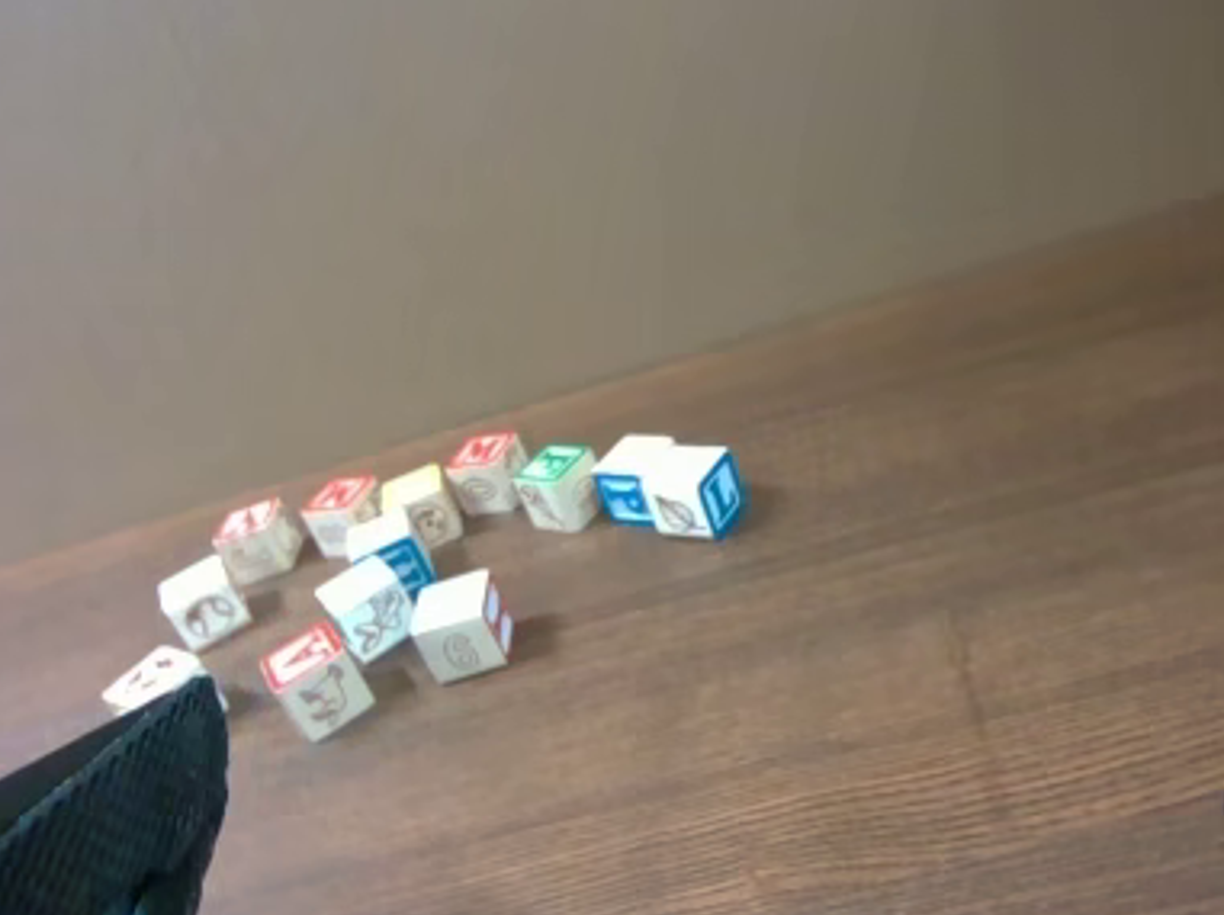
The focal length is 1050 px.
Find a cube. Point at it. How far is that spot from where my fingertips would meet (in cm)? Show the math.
Where the fingertips would meet: at (727, 745), depth ≈ 9.5 cm
Cube: at (464, 624), depth ≈ 40.8 cm
Forward = object depth − fingertip depth = 40.8 − 9.5 = 31.3 cm
Right of the fingertips ≈ -10.4 cm
Down from the fingertips ≈ 6.8 cm
Total distance = √(forward² + right² + down²) = √(31.3² + (-10.4)² + 6.8²) = 33.7 cm
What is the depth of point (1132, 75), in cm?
58.7
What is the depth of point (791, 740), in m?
0.342
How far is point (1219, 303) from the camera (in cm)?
50.6
